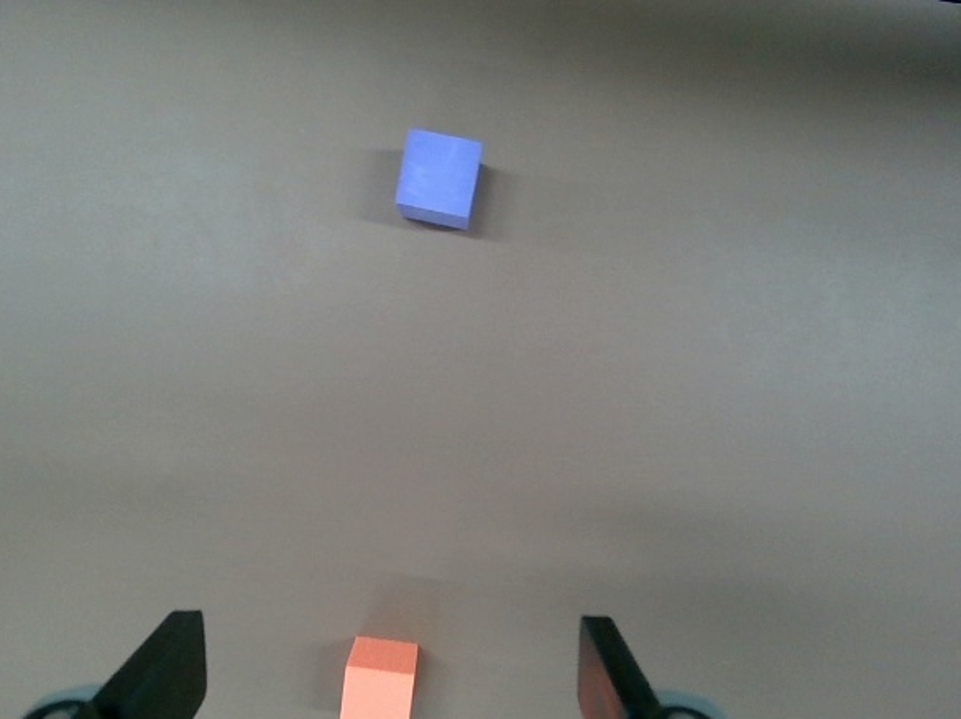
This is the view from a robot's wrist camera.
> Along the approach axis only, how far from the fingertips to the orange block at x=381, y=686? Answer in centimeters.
To be level with the orange block at x=381, y=686, the gripper must still advance 36.4 cm.
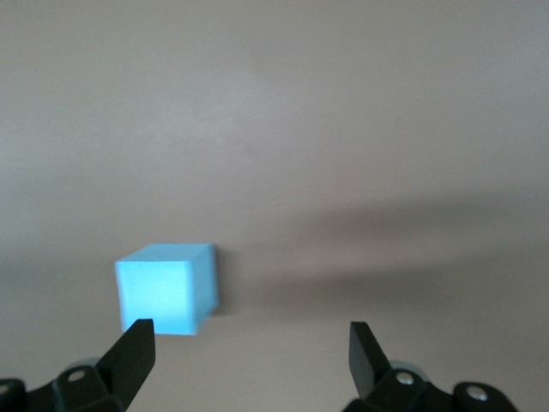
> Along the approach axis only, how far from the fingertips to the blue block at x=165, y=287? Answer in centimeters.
To be level with the blue block at x=165, y=287, the gripper must still advance 7.4 cm.
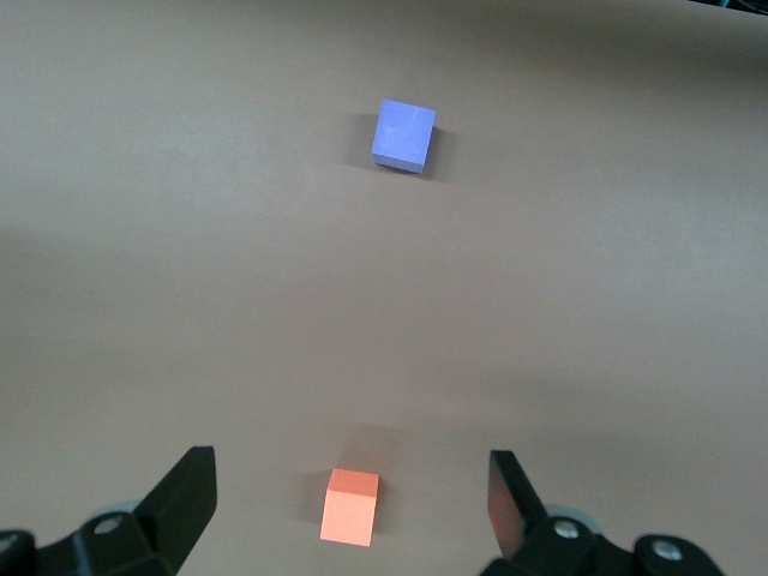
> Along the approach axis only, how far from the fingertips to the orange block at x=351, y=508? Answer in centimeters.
To be level with the orange block at x=351, y=508, the gripper must still advance 36.3 cm.
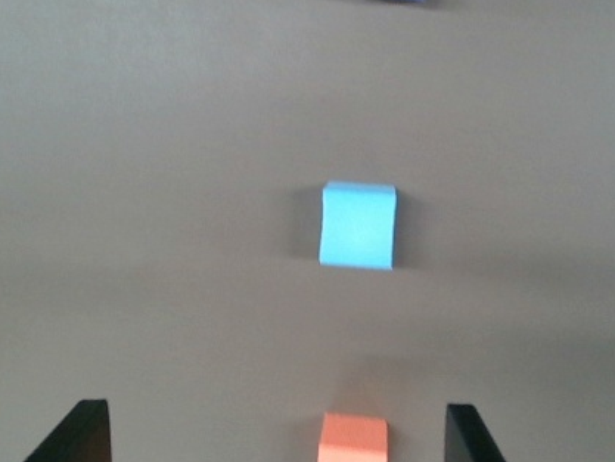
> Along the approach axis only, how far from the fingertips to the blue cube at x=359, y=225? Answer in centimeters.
To be level with the blue cube at x=359, y=225, the gripper must still advance 30.2 cm.
